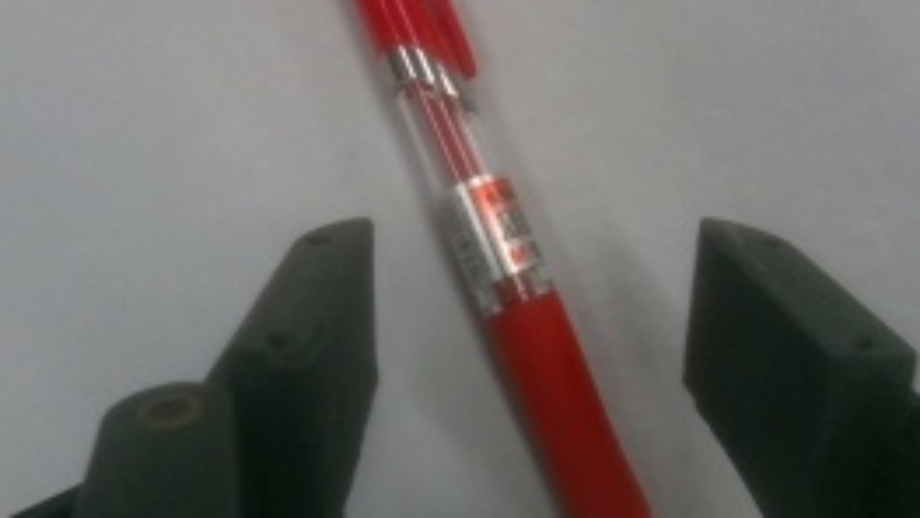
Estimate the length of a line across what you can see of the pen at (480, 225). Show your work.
Real size ≈ 1.2 cm
Edge pixels: (448, 239), (519, 210)
Size in the image = √((519 - 448)² + (239 - 210)²) = 77 px
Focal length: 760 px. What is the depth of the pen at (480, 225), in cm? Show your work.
Distance from the camera = focal length · real size / size in the image = 760 · 1.2 / 77 = 11.8 cm
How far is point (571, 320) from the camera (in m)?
0.120
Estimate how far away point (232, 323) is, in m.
0.120
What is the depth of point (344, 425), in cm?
7.9
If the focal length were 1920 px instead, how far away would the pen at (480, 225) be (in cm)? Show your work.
Distance from the camera = focal length · real size / size in the image = 1920 · 1.2 / 77 = 29.9 cm
